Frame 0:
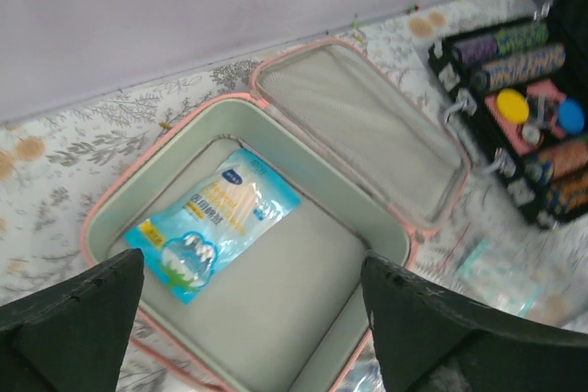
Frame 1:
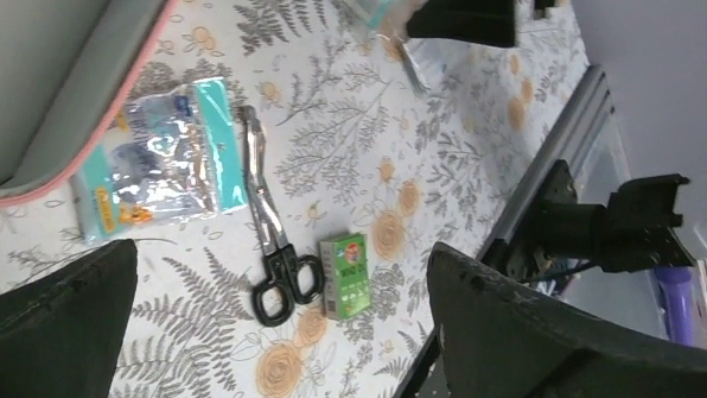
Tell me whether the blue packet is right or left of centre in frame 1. Left.
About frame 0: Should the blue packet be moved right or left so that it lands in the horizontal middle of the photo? Right.
